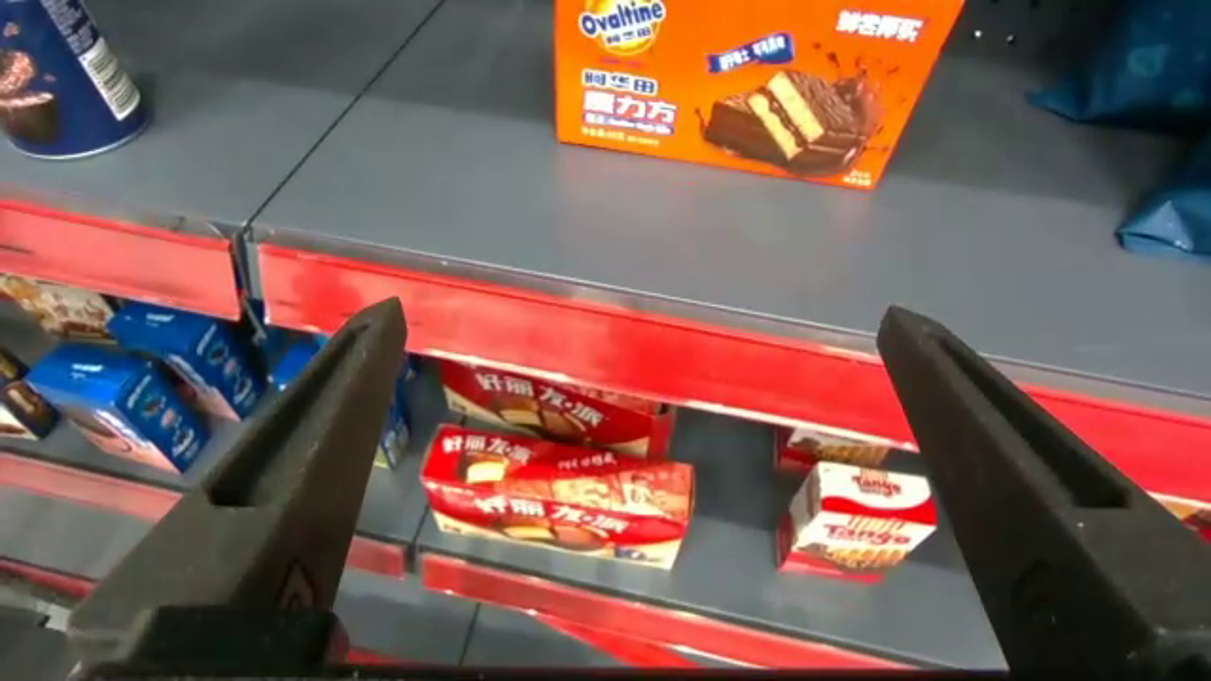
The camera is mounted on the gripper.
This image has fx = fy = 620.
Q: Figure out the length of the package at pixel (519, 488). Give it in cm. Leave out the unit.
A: 24.2
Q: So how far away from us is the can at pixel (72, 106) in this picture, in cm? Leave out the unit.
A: 30.7
